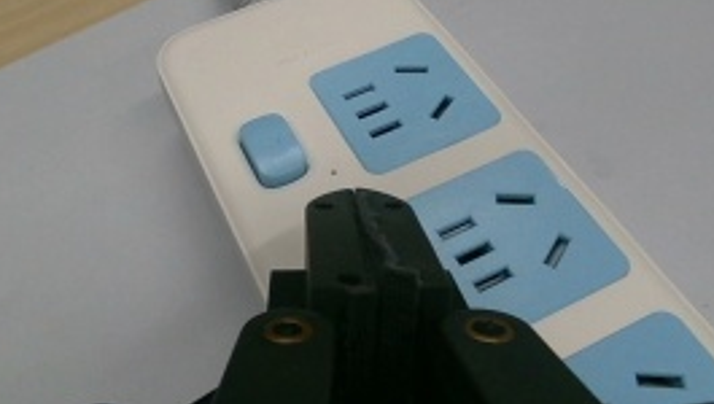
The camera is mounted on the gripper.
Seen from the camera, pixel (537, 103) lies at a depth of 7 in.
Ranking pixel (445, 157) and pixel (467, 359) by depth, the farther comes out as pixel (445, 157).
Of pixel (243, 90) and pixel (66, 33), the lower depth value goes to pixel (243, 90).
A string stretched from pixel (467, 359) to pixel (98, 375) would measure 4 in.
